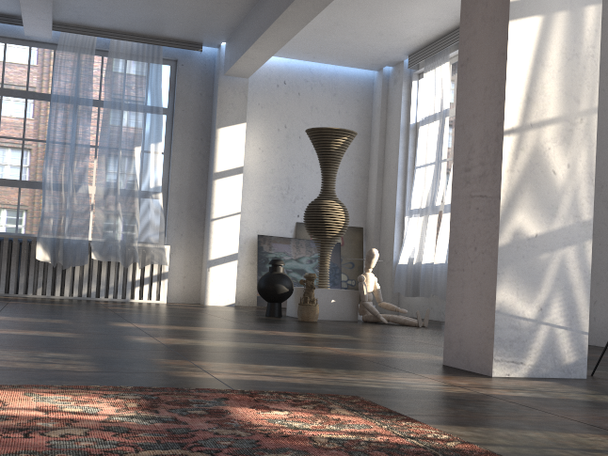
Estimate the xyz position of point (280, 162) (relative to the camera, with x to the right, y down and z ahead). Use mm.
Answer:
(-368, -1052, 13360)

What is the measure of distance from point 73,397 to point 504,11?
3.10m

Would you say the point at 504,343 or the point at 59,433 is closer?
the point at 59,433

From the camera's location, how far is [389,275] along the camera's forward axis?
12934 millimetres

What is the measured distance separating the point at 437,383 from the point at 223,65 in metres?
9.59

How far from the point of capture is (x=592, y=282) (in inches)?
305

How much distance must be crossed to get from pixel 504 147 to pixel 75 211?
28.4 feet

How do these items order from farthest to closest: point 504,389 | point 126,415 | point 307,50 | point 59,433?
point 307,50 → point 504,389 → point 126,415 → point 59,433

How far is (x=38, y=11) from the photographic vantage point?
10.4 metres

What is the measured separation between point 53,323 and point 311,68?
8.05m

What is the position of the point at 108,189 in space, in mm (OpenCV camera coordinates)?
(-2832, -558, 12162)

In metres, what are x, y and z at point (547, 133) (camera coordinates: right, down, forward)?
(1.32, -0.51, 4.52)

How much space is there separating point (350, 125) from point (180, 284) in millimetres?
3808

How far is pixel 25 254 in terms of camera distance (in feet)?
38.8

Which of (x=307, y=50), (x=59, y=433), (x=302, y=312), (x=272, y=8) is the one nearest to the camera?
(x=59, y=433)

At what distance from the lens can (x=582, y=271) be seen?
455cm

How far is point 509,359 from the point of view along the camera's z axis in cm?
439

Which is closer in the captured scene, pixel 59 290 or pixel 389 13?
pixel 389 13

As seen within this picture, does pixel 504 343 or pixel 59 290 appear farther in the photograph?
pixel 59 290

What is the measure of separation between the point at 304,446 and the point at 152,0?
31.5ft

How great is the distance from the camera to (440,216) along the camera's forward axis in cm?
1192

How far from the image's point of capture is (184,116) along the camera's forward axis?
12927 millimetres

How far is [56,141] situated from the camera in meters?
12.2
